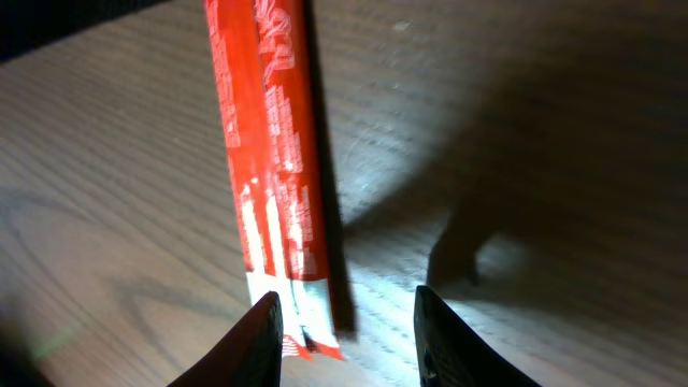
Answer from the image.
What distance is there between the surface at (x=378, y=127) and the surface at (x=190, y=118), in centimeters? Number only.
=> 6.9
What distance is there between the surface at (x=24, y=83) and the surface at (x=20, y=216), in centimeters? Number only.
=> 8.9
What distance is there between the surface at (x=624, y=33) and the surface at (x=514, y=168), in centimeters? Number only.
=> 3.2
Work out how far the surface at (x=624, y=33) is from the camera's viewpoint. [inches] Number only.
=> 2.6
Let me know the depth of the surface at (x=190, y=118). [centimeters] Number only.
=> 12.1
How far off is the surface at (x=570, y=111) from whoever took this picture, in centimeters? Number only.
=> 7.3
